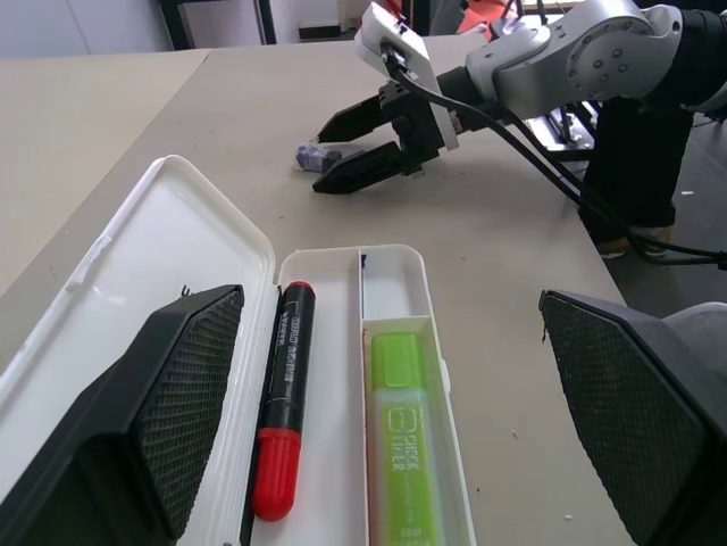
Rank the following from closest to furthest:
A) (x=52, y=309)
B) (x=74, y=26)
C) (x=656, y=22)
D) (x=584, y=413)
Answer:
1. (x=584, y=413)
2. (x=52, y=309)
3. (x=656, y=22)
4. (x=74, y=26)

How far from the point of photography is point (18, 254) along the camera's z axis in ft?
1.096

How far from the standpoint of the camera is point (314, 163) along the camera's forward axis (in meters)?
0.380

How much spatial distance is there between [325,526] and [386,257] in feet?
0.537

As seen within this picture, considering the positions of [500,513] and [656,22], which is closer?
[500,513]

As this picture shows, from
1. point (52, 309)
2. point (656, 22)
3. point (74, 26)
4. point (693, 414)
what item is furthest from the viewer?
point (74, 26)

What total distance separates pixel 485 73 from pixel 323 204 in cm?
15.1

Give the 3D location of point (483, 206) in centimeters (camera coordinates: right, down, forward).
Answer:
(9.0, -5.3, 33.4)

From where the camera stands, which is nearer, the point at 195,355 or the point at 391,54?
the point at 195,355

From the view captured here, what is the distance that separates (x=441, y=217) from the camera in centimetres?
32.7

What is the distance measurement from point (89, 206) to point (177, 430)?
0.379 meters

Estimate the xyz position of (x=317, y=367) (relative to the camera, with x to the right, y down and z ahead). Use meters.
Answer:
(-0.023, 0.047, 0.234)

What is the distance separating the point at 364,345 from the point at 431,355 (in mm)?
36

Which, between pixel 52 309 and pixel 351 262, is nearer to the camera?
pixel 52 309

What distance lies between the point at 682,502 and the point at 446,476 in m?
0.138

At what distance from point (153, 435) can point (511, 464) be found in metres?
0.170

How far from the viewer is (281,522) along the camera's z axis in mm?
176

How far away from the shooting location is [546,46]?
29.2cm

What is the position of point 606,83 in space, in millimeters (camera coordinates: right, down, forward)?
(165, -132, 300)

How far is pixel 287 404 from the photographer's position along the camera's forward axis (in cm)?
20.1

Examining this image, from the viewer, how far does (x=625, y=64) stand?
29.0cm

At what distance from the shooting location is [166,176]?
231 millimetres

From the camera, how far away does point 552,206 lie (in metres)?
0.328
